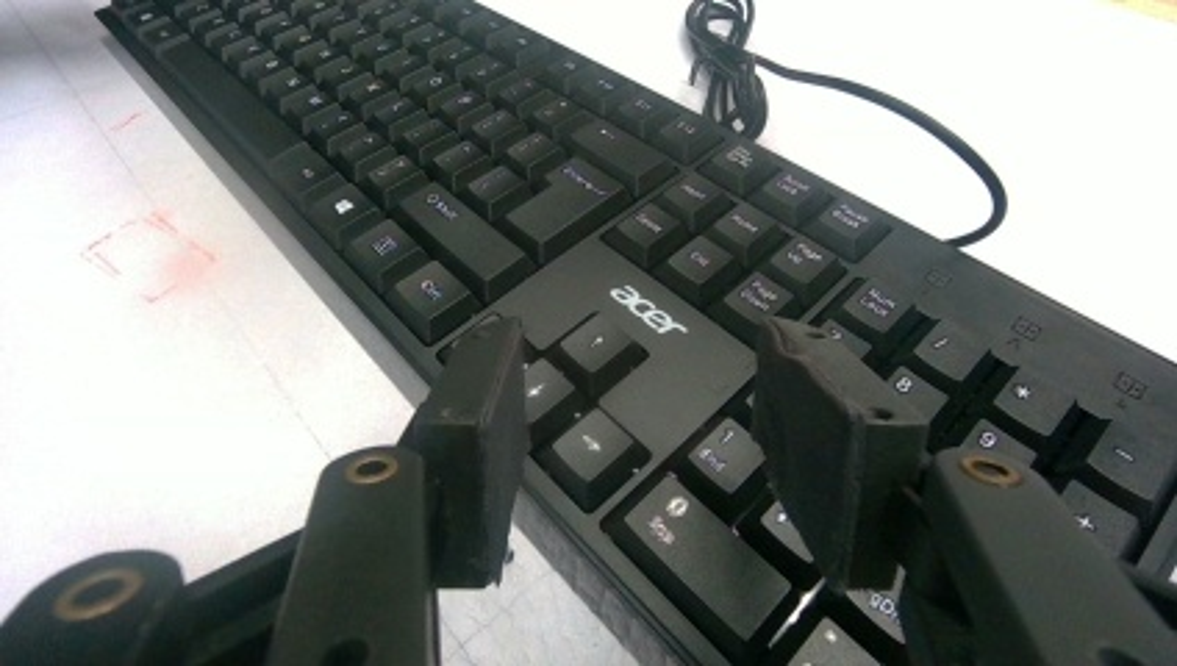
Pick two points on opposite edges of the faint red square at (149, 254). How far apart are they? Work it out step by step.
True span ~ 2.5 cm
Endpoints: (126, 283), (172, 227)
Span in pixels = sqrt((172 - 126)**2 + (283 - 227)**2) = 72 px
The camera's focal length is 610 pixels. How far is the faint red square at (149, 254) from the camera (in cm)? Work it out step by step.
Depth = focal length * true span / span in pixels = 610 * 2.5 / 72 = 21.2 cm
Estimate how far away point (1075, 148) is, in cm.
22.4
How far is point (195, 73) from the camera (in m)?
0.24
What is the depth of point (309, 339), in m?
0.18
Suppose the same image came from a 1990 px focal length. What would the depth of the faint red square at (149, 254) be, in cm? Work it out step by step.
Depth = focal length * true span / span in pixels = 1990 * 2.5 / 72 = 69.1 cm
